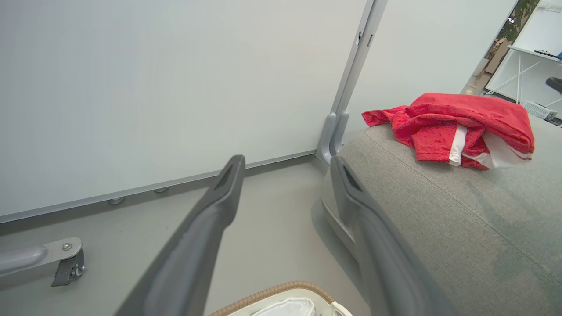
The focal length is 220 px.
which is nearer, point x=66, y=101 or point x=300, y=123
Return JSON.
Answer: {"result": "point x=66, y=101"}
From where this photo was taken, how far away is point x=195, y=249? In inches, please. Return JSON.
Answer: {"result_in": 2.5}
Estimate the true distance between point x=292, y=19 and point x=300, y=123. In inches, please. Return JSON.
Answer: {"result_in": 12.3}
What's the distance from my viewpoint to point x=123, y=120? In inches, please. Return JSON.
Answer: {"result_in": 17.1}
Camera-to-point x=292, y=19 range? In inches, please. Return JSON.
Answer: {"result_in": 19.5}
